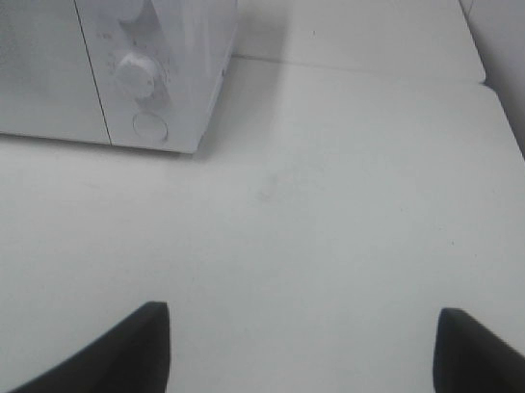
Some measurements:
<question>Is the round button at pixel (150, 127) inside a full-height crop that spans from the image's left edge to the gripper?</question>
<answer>yes</answer>
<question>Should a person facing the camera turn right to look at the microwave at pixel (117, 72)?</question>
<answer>yes</answer>
